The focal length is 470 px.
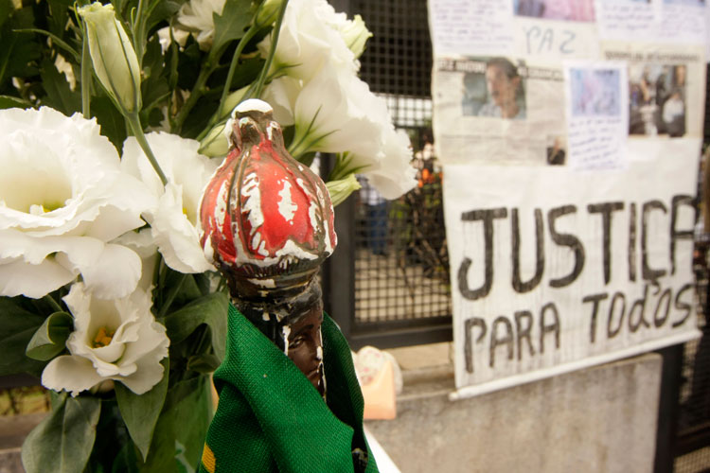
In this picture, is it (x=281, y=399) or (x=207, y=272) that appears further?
(x=207, y=272)

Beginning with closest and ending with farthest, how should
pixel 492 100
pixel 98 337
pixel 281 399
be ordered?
pixel 281 399 < pixel 98 337 < pixel 492 100

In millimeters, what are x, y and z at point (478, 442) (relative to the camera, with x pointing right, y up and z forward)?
(268, -446, 1021)

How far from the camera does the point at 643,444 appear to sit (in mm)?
1207

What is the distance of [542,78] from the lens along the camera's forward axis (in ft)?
3.17

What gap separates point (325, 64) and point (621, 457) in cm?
131

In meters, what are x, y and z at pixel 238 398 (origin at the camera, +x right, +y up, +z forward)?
(-0.05, -0.07, 0.21)

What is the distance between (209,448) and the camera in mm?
220

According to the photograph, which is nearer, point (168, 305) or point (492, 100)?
point (168, 305)

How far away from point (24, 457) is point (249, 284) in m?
0.20

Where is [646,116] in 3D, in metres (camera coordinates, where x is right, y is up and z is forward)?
(0.67, 0.28, 1.09)

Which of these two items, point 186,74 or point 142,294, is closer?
point 142,294

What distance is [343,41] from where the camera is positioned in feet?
0.97

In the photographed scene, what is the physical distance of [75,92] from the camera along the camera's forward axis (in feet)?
1.05

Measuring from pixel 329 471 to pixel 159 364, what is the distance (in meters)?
0.13

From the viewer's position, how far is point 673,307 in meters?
1.16

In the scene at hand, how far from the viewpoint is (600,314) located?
3.51ft

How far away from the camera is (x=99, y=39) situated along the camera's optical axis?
229mm

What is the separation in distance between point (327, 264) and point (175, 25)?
0.59m

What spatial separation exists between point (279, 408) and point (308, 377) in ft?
0.08

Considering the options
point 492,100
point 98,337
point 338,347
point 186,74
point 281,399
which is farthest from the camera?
point 492,100

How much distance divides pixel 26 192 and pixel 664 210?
4.12 ft

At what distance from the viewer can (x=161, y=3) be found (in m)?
0.31
